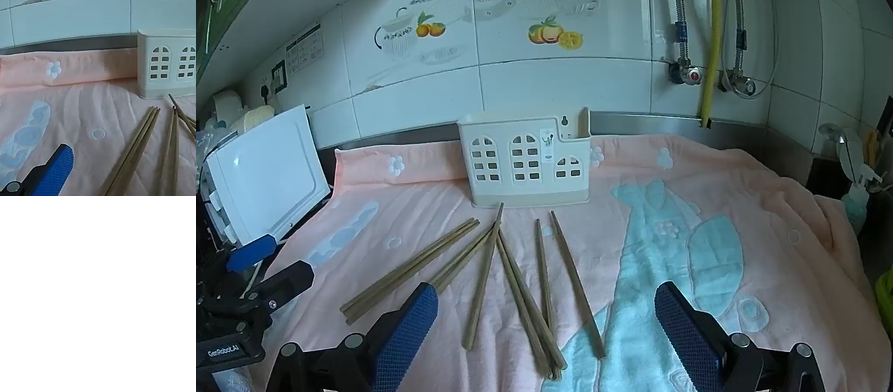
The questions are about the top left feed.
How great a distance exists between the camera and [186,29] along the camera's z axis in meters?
0.48

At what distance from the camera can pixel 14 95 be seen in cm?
48.0

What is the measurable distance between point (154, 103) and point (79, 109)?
0.16m

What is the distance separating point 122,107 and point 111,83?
108mm

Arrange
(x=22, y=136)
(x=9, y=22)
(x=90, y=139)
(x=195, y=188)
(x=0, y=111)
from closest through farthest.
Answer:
(x=195, y=188), (x=90, y=139), (x=22, y=136), (x=0, y=111), (x=9, y=22)

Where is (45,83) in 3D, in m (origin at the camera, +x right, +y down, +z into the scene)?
(-0.143, -0.036, 0.500)

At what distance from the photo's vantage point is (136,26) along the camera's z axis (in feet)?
1.57

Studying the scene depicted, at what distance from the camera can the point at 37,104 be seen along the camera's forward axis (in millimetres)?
434

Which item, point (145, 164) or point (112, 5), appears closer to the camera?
point (145, 164)

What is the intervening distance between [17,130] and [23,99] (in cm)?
12.0

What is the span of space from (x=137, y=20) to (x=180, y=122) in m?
0.30

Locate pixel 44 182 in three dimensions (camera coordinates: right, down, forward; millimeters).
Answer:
(-28, 39, 83)

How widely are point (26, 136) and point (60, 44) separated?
0.25 metres

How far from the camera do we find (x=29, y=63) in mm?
475

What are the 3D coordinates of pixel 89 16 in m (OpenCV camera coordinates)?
(-0.030, -0.206, 0.466)

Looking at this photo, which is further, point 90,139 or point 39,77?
point 39,77

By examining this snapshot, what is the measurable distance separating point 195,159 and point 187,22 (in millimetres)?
394

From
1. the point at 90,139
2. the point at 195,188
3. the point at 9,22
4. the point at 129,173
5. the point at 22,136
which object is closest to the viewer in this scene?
the point at 195,188

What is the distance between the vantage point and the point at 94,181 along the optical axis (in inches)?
9.63

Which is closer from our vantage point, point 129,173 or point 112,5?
point 129,173

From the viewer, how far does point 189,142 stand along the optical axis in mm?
279

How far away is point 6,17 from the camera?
457mm

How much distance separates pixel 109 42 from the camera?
479 mm
